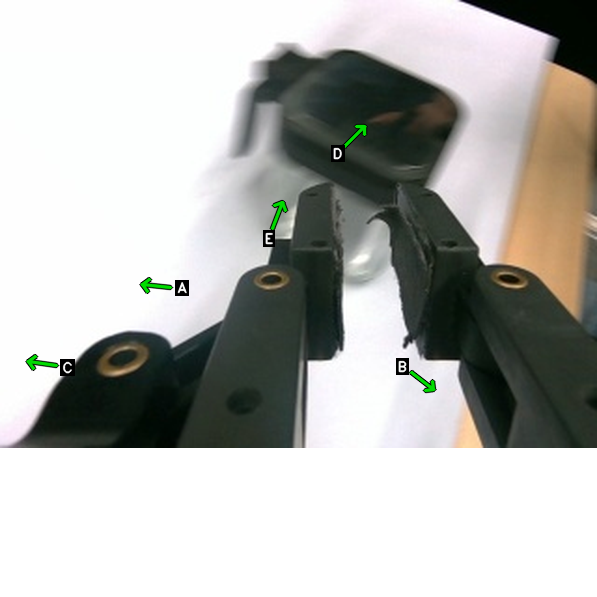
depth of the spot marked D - 18 cm
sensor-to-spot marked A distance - 22 cm
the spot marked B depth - 20 cm
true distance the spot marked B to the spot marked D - 14 cm
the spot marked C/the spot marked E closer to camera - The spot marked C
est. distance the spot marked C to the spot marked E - 15 cm
